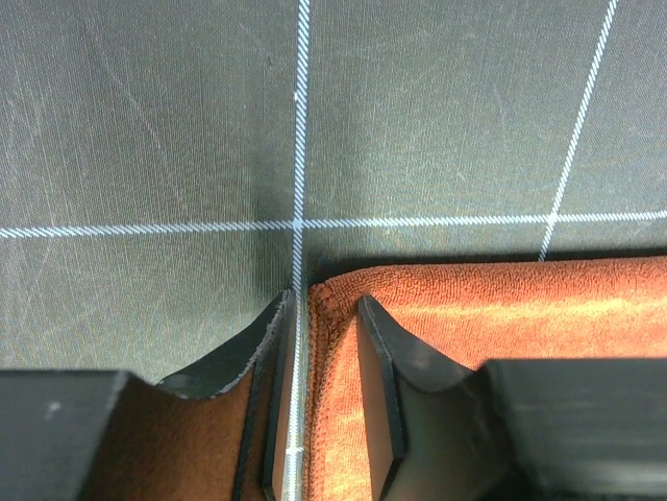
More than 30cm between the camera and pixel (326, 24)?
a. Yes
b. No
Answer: b.
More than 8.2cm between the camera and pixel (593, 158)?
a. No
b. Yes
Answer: b.
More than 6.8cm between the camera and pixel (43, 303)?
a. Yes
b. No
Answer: a.
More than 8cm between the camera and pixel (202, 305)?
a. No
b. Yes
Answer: b.
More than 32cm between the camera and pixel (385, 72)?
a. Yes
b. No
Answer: b.
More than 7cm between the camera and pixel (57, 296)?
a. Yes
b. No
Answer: a.
